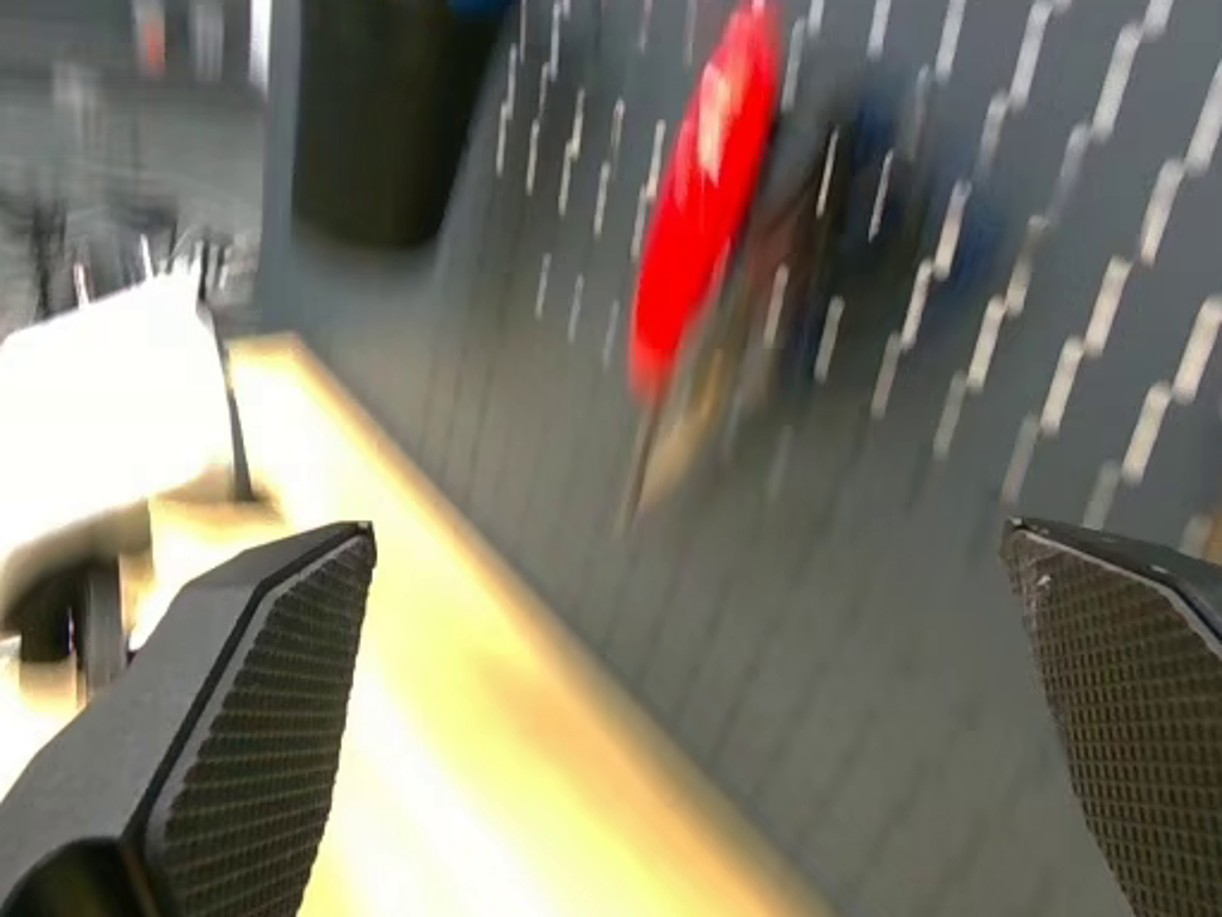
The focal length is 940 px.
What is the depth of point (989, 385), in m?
0.252
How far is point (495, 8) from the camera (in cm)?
30.6
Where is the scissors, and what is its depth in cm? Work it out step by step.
Position in the image: (705, 187)
Endpoints: (646, 249), (723, 273)
Size in pixels = √((723 − 646)² + (273 − 249)²) = 81 px
True size ≈ 2.5 cm
Distance = focal length × true size ÷ size in pixels = 940 × 2.5 ÷ 81 = 29.0 cm
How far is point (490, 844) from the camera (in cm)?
36.3
